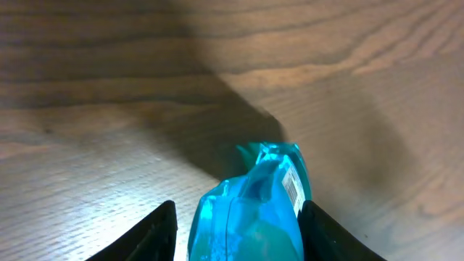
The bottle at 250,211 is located 20 mm from the end effector's fingertips.
